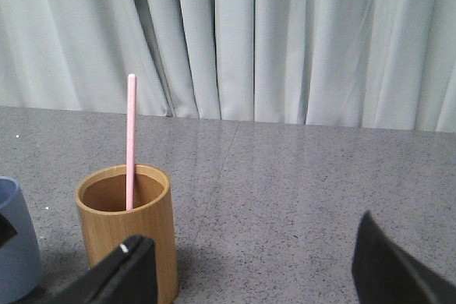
Input: camera to the chopstick at (131, 139) distance pls
A rough figure will do. Write numbers in words.
Output: thirty-seven centimetres
Input: Is the chopstick at (131, 139) to the gripper's left or to its right?
Output: left
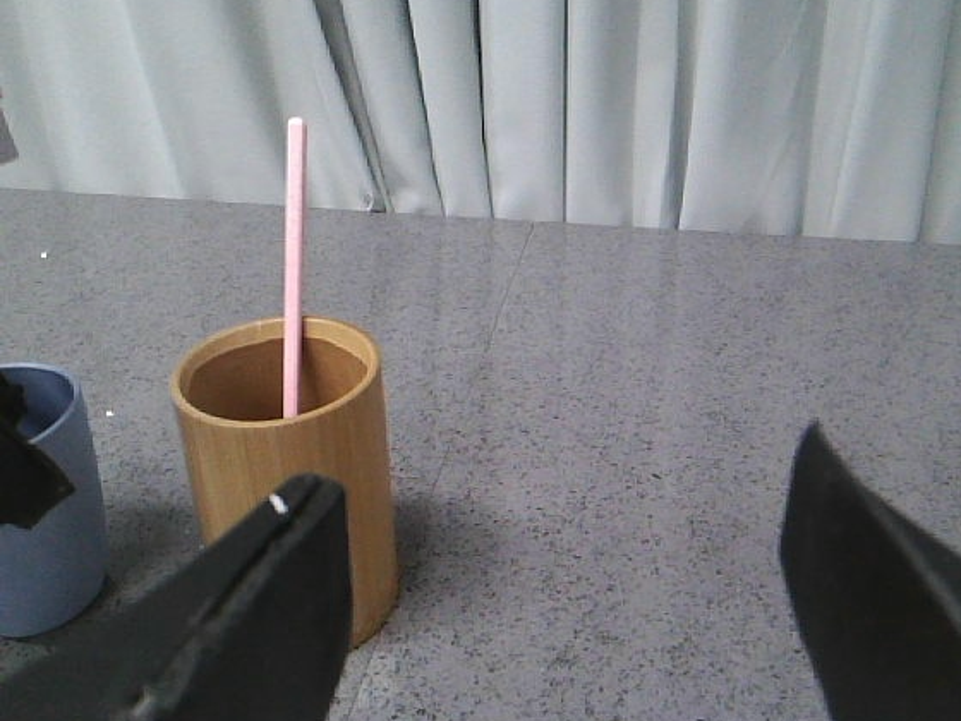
Input: camera to the chopstick at (294, 265) distance pls
A rough figure will do. Write numbers in words.
Output: thirty-six centimetres
Input: Is the chopstick at (294, 265) to the gripper's left or to its right?
Output: left
